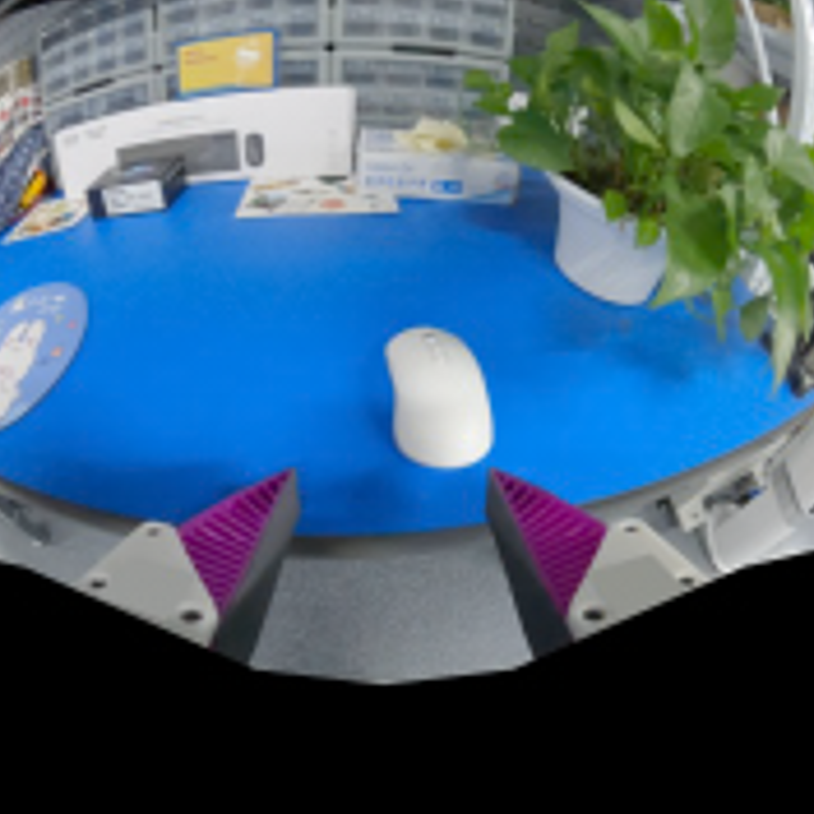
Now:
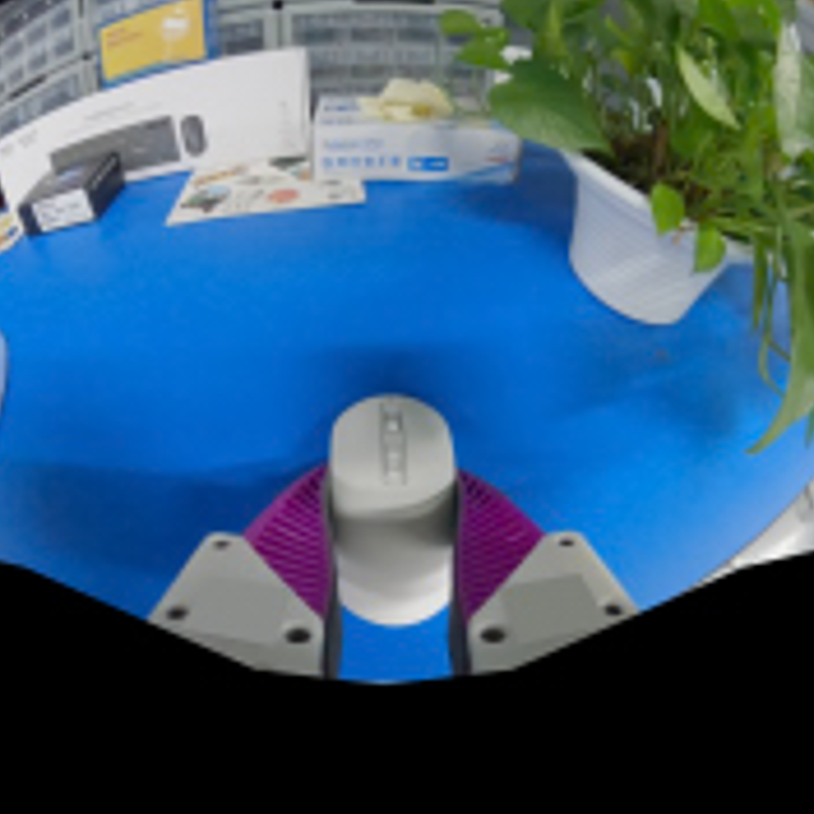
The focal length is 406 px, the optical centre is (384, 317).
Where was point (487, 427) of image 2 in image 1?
[494, 355]
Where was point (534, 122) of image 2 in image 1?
[527, 153]
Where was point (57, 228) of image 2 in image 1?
[124, 214]
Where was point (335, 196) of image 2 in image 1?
[374, 206]
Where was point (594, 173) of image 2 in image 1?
[567, 187]
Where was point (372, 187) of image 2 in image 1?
[403, 201]
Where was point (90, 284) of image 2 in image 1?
[170, 256]
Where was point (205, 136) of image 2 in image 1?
[264, 152]
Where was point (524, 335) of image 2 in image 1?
[519, 303]
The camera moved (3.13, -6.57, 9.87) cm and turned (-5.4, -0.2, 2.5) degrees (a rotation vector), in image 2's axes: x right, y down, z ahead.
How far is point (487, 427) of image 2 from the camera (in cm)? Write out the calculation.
Same point in image 1: (494, 355)
Lens distortion: small
Corrected for the turn = (494, 355) rotated by (5.4, 0.2, -2.5) degrees = (496, 312)
Parallax in y = 312 - 427 = -115 px
Pixels from centre = 312 - 317 = -5 px
Depth = (focal length · move down - pixels from centre · move ahead) / parallax = (406 · (-6.57) - (-5) · 9.87) / (-115) = (-2667.42 - (-49.35)) / (-115) = -2618.07 / (-115) = 22.8 cm
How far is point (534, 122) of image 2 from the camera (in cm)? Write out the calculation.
Same point in image 1: (527, 153)
Lens distortion: too large to triangulate
Estimated depth ≈ 21.1 cm
